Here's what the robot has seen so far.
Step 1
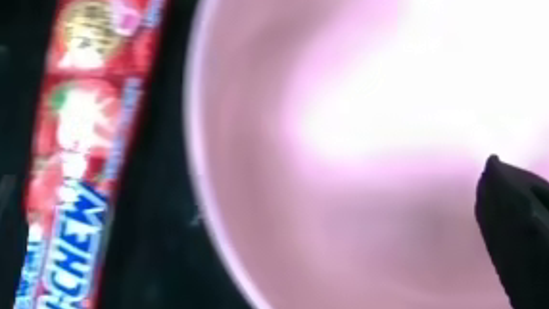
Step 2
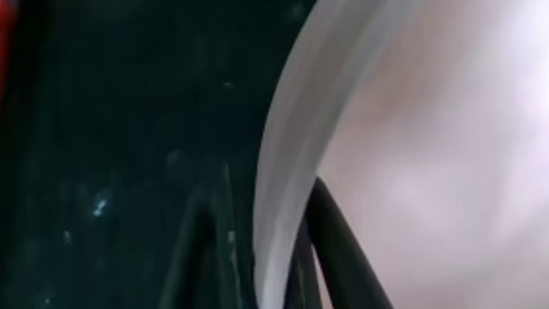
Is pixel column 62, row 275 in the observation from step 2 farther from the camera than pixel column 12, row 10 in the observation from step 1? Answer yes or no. no
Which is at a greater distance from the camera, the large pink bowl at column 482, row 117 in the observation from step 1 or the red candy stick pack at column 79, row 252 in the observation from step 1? the large pink bowl
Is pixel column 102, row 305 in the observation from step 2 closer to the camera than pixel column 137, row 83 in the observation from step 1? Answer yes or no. yes
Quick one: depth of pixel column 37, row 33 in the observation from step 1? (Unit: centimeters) approximately 18.7 cm
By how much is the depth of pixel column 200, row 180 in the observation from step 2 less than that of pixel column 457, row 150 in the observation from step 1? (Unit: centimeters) 5.9 cm
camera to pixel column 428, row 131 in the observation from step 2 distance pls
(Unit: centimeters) approximately 14.0 cm
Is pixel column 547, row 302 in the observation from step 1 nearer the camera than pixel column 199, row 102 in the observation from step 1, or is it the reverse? pixel column 547, row 302 in the observation from step 1
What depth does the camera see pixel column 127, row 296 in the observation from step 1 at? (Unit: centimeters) approximately 19.7 cm
